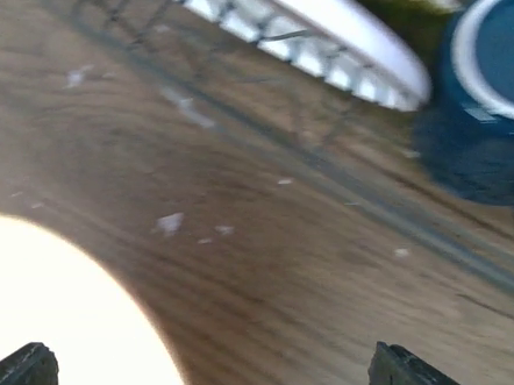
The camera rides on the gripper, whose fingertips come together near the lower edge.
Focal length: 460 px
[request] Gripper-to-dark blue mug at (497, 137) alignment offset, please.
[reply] 11.8 cm right / 1.8 cm up
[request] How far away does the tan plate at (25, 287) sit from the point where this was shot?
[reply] 21.3 cm
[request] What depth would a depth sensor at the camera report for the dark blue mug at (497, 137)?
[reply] 18.7 cm
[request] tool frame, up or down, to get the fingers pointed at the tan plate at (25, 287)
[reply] down
